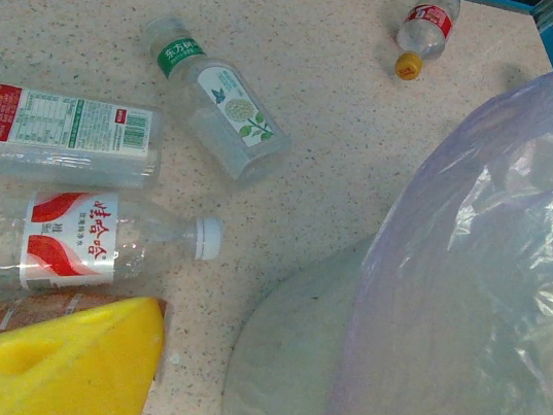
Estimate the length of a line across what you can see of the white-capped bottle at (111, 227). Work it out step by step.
Actual size ≈ 5.8 cm
Edges: (111, 193), (111, 282)
Size in the image = 282 − 193 = 89 px
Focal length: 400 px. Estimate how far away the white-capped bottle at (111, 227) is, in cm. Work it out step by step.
Depth = focal length × actual size ÷ size in the image = 400 × 5.8 ÷ 89 = 26.1 cm
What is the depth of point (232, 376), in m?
0.29
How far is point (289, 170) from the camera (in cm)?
39.5
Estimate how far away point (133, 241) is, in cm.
26.4
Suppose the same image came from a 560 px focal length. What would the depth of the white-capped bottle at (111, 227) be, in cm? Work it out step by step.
Depth = focal length × actual size ÷ size in the image = 560 × 5.8 ÷ 89 = 36.5 cm
